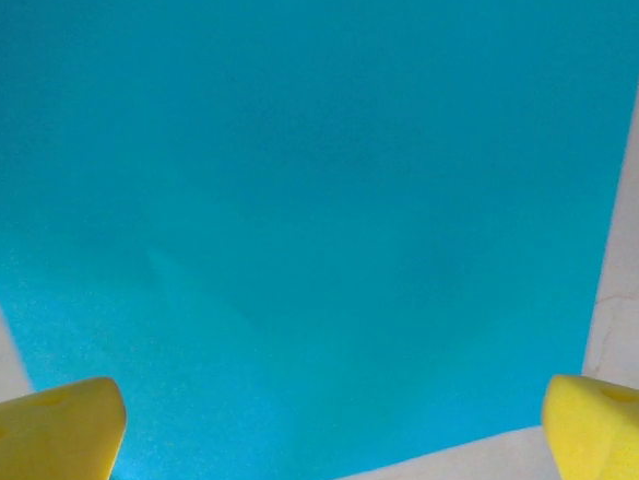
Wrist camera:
Q: What's the distance from my viewpoint to pixel (x=482, y=217)?
A: 5.5 inches
Q: how much deeper in the frame is pixel (x=638, y=97) than pixel (x=184, y=157)
A: 1.0 inches
Q: What's the distance to pixel (x=373, y=35) from the camera position?
A: 4.4 inches
